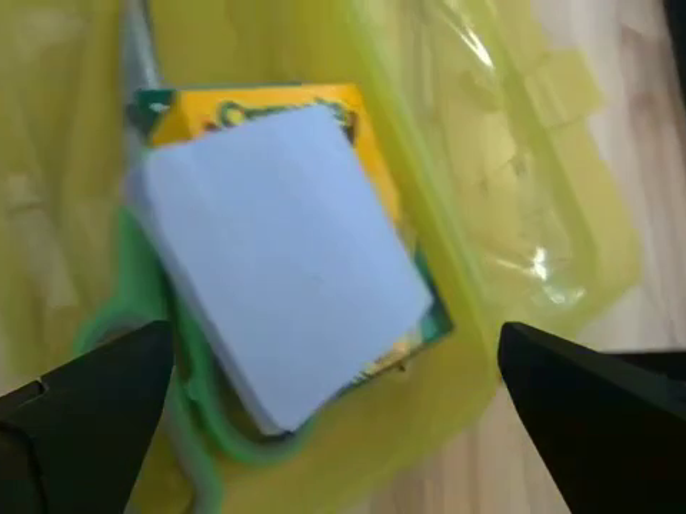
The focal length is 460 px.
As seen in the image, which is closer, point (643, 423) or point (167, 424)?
point (643, 423)

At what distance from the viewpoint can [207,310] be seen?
0.11m

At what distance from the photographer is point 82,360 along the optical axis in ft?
0.26

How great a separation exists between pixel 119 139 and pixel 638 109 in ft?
1.10

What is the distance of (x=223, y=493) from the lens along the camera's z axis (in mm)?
133

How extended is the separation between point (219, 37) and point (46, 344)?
5.17 inches

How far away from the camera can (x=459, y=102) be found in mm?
247

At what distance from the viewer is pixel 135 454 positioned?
0.08 metres

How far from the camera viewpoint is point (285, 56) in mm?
194

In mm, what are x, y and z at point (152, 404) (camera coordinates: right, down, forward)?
(-39, 30, 90)

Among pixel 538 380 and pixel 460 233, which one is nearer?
pixel 538 380

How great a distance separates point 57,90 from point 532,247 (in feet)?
0.72

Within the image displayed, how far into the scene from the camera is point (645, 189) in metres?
0.31

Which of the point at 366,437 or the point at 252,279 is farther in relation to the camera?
the point at 366,437

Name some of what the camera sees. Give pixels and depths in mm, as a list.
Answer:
- pale blue notepad (280, 264): 125 mm
- yellow crayon box (260, 106): 144 mm
- green-handled scissors (137, 306): 133 mm

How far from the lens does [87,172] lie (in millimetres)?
145

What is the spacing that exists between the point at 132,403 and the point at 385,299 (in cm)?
7.9

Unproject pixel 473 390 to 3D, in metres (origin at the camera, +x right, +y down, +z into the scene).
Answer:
(0.055, 0.057, 0.202)
